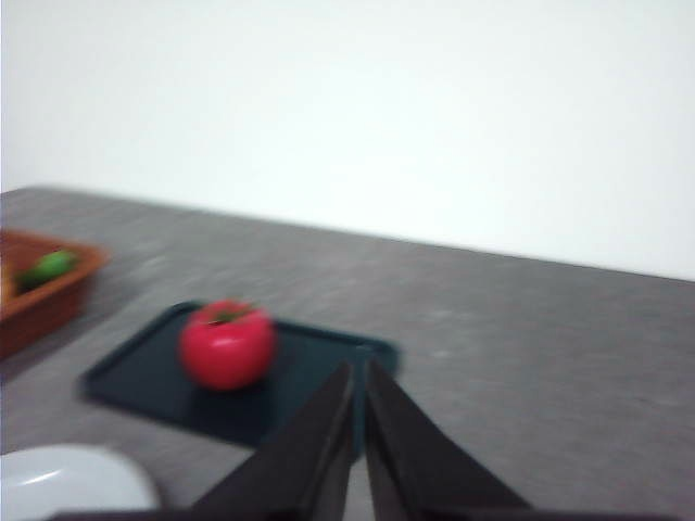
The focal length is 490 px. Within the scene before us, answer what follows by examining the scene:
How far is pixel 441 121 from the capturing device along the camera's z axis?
2.212 ft

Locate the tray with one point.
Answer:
(327, 375)

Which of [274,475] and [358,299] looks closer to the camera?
[274,475]

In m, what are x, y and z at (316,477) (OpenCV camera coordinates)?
(-0.006, 0.033, 0.074)

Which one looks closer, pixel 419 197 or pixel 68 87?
pixel 419 197

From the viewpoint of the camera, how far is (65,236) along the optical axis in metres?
0.743

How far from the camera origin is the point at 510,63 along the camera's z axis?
62.0 centimetres

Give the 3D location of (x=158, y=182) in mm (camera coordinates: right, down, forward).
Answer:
(-347, -134, 862)

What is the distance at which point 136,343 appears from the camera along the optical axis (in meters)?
0.496

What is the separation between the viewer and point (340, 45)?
67.2 centimetres

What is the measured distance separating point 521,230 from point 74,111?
772mm

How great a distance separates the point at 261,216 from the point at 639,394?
59.7cm

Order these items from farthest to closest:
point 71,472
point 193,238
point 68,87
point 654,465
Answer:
point 68,87, point 193,238, point 654,465, point 71,472

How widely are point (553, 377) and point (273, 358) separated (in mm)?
273

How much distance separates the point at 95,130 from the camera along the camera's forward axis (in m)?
0.856

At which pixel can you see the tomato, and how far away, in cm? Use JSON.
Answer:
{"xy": [226, 343], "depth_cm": 40.8}

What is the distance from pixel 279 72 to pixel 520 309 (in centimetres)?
47.1

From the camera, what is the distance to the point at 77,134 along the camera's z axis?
2.855 ft

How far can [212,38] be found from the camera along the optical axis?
28.45 inches
